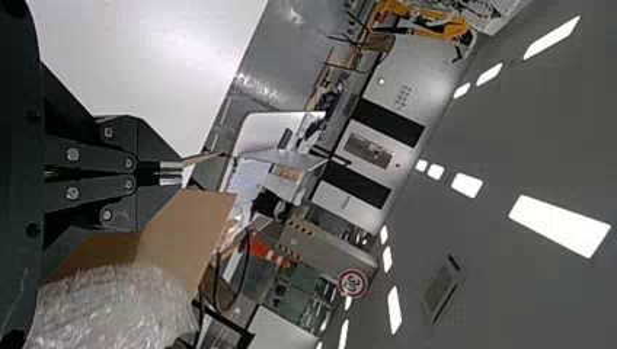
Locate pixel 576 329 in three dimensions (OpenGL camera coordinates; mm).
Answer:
(1683, -982, -1962)

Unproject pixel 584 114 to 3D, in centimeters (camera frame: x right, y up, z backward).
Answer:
(265.4, 57.3, -300.6)

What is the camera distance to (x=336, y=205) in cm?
1065.8

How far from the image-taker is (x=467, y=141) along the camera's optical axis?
6.13 m

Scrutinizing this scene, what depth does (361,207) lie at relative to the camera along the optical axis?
34.550 feet

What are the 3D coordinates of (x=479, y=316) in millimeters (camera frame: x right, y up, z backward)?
(1617, -1358, -2959)

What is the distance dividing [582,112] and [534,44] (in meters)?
2.70

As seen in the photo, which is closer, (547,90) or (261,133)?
(261,133)

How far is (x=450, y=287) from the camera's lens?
3.75 meters

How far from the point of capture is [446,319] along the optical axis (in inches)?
138.94

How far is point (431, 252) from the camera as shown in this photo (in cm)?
502.6

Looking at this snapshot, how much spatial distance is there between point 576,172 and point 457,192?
2596mm

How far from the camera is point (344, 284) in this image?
4.84 meters

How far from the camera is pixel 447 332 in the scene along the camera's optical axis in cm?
336.9

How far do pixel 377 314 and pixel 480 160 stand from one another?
3.42 m

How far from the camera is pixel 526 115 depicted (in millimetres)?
4188

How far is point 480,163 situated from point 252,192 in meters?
4.63

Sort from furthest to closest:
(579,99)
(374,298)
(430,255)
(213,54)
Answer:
(374,298) → (430,255) → (579,99) → (213,54)

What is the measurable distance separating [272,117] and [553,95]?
13.415 feet

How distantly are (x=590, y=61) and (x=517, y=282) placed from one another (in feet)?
8.36

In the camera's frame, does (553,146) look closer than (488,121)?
Yes

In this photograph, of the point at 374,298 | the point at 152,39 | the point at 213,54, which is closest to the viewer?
the point at 152,39
